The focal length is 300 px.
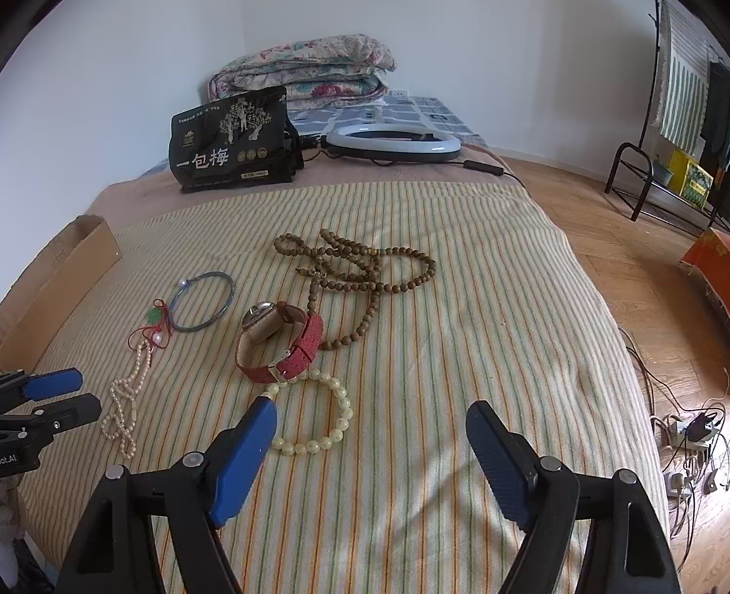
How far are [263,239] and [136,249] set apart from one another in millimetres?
219

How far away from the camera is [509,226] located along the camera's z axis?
302mm

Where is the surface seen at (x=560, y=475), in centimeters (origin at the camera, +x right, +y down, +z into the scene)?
(5.2, 4.6, 5.6)

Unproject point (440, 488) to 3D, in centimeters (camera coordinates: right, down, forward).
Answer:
(4.1, 10.4, 13.5)

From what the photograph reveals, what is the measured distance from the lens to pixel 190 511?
46mm

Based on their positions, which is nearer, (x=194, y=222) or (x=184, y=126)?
(x=194, y=222)

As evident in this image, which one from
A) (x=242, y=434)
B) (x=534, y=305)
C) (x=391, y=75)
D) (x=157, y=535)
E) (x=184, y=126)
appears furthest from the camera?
(x=391, y=75)

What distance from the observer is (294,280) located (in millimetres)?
254

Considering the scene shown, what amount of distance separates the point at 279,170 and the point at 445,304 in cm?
32.7

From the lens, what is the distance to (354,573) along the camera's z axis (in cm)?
10.3

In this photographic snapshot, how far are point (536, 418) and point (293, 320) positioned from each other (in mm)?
182

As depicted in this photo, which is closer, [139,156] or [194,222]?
[194,222]

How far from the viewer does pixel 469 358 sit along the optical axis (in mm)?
193

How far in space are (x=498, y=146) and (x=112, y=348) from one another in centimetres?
188.5

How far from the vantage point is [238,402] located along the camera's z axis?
0.18 m

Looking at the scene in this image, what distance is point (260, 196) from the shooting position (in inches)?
14.86

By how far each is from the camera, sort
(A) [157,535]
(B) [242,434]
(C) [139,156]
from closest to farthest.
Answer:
(B) [242,434]
(A) [157,535]
(C) [139,156]

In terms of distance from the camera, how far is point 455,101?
4.354 feet

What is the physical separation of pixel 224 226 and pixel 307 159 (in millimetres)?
233

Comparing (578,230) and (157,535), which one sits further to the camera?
(578,230)

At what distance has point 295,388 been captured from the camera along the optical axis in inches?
7.23

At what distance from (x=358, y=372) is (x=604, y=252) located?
1146 millimetres

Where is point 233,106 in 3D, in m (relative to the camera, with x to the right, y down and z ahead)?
(-0.202, -0.300, 0.362)
